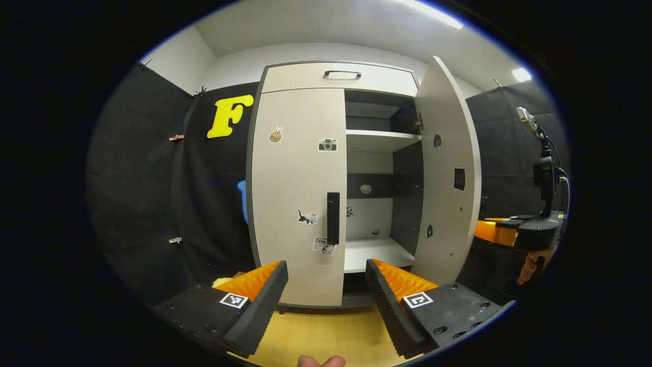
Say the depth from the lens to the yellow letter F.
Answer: Around 29.9 inches.
